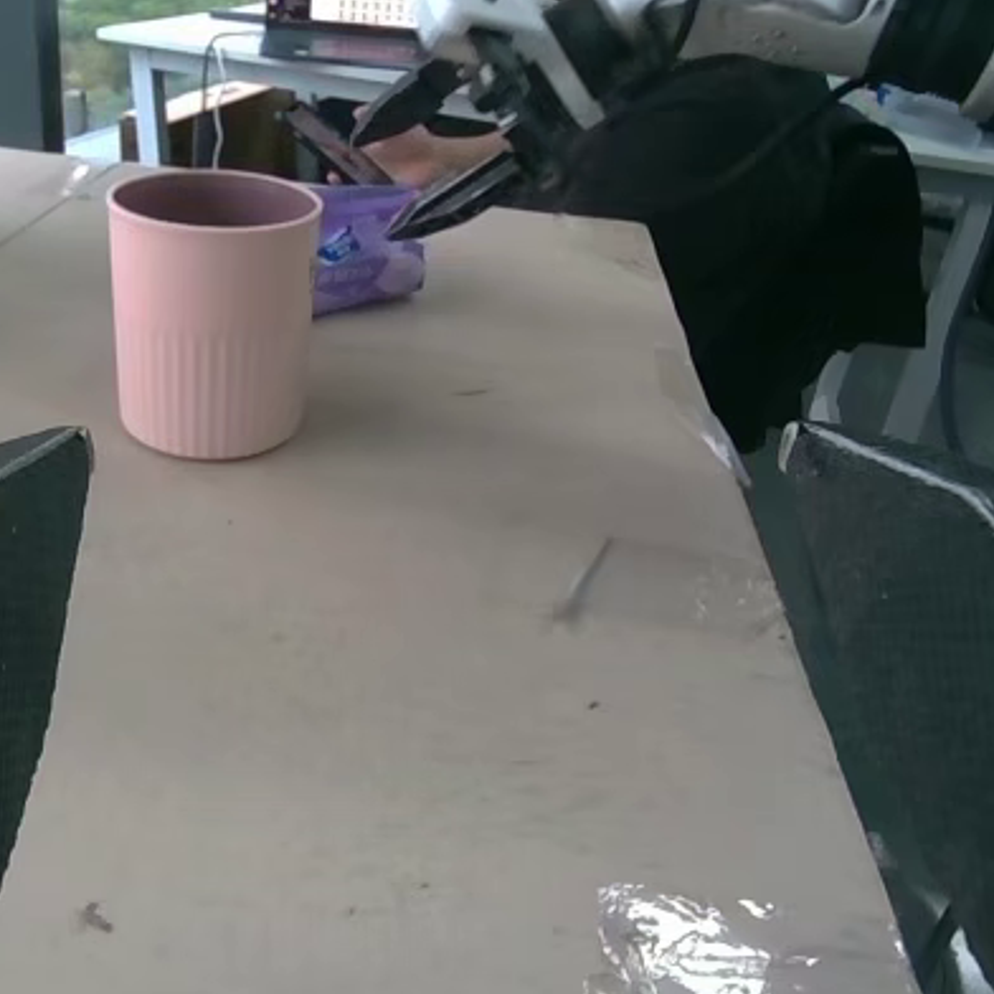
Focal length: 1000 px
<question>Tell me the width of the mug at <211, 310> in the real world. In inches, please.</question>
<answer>3.0 inches wide.</answer>
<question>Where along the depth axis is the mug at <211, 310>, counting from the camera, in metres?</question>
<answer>Maybe 0.363 metres.</answer>
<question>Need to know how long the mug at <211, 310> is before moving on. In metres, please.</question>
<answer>0.122 metres.</answer>
